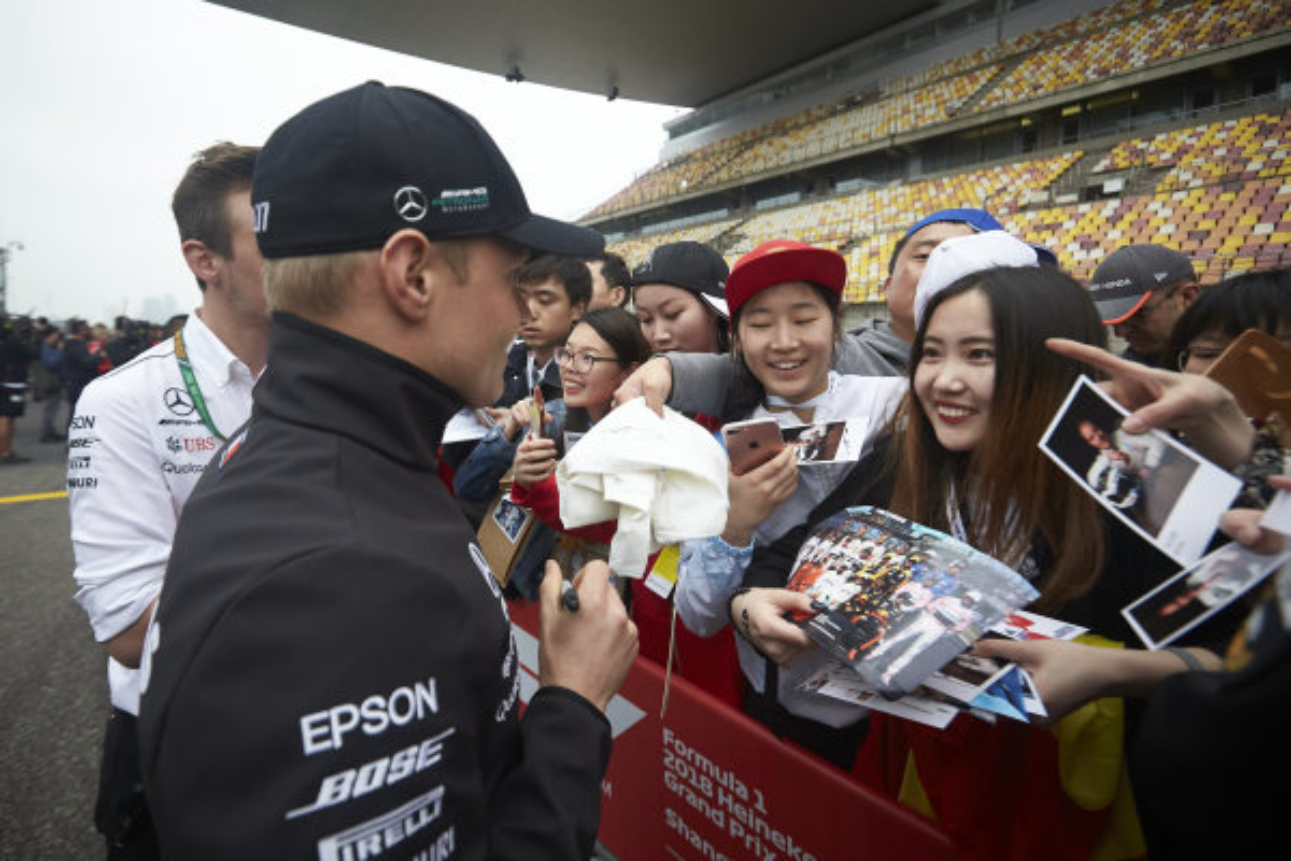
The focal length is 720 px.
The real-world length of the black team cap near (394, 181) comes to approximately 11.2 inches.
